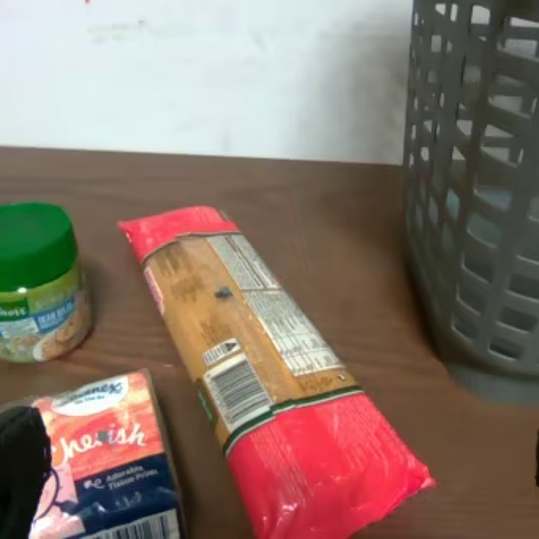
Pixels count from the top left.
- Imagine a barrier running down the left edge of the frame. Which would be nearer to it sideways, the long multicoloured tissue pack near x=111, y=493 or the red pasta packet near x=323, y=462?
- The long multicoloured tissue pack
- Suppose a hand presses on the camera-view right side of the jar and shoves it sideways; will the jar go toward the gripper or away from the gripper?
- Away from the gripper
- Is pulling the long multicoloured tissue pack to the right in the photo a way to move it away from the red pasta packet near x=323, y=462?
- No
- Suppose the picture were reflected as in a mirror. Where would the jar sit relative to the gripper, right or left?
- Right
